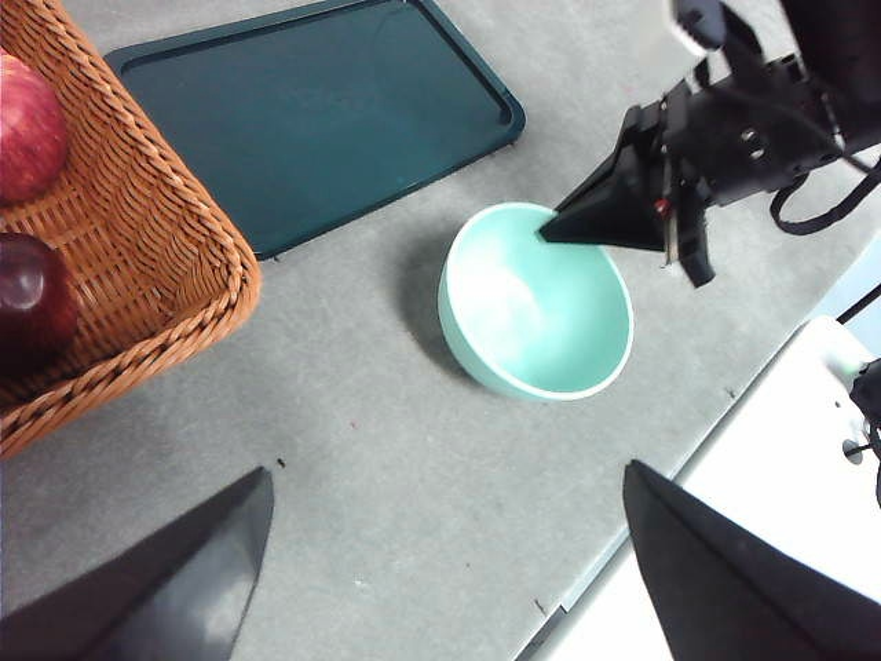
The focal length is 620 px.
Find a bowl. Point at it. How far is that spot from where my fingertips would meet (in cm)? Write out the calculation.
Where the fingertips would meet: at (456, 481), depth ≈ 12.3 cm
Bowl: at (530, 310), depth ≈ 41.8 cm
Ahead = object depth - fingertip depth = 41.8 - 12.3 = 29.5 cm
Right of the fingertips ≈ 5.2 cm
Down from the fingertips ≈ -4.4 cm
Straight-line distance = sqrt(ahead^2 + right^2 + down^2) = sqrt(29.5^2 + 5.2^2 + (-4.4)^2) = 30.3 cm
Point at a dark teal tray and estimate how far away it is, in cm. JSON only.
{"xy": [317, 110], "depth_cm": 42.8}
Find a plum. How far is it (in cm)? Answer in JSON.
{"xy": [28, 296], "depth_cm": 25.6}
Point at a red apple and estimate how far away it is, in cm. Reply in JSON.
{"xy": [21, 138], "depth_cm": 28.0}
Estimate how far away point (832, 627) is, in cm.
7.0
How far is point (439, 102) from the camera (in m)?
0.473
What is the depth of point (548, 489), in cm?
37.4
